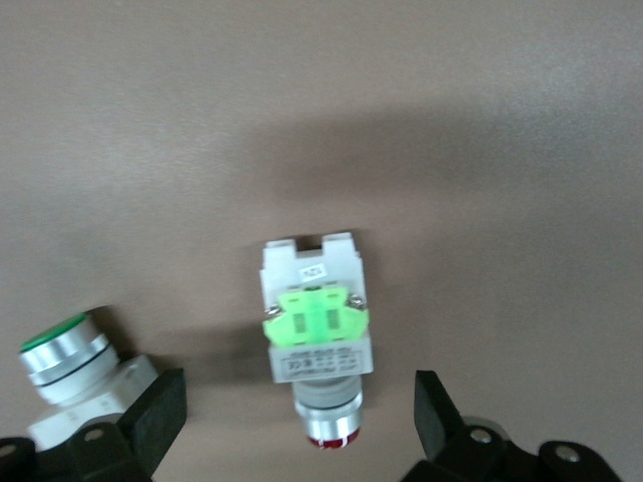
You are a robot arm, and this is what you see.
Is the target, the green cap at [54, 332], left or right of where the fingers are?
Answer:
left
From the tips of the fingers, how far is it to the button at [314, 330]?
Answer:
4.0 cm
